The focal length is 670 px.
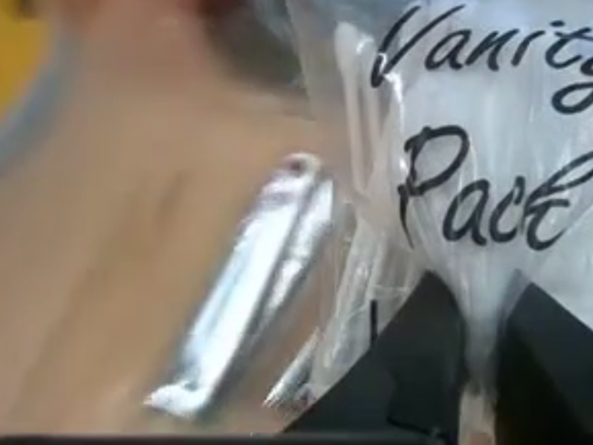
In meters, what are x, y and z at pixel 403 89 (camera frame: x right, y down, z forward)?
(0.018, -0.022, 0.108)

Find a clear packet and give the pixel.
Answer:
(528, 148)

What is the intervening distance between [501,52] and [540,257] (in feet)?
0.12

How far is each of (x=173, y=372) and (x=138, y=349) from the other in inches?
0.46

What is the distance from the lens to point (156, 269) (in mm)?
191

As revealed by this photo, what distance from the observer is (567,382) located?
65 millimetres

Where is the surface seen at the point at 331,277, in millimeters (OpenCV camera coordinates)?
(10, 15, 186)

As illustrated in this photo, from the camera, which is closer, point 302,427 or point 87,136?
point 302,427

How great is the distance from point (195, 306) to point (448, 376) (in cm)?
12.5

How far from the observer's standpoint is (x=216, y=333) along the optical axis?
0.18 meters

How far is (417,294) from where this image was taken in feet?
0.31

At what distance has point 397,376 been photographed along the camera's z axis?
0.07 metres

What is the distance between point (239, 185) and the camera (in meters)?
0.20

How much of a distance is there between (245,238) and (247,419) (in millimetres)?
48

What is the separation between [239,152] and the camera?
205mm

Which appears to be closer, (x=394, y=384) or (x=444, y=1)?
(x=394, y=384)

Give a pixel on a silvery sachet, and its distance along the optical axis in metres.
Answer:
(241,292), 0.183 metres

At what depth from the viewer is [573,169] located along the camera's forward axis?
10.0 cm
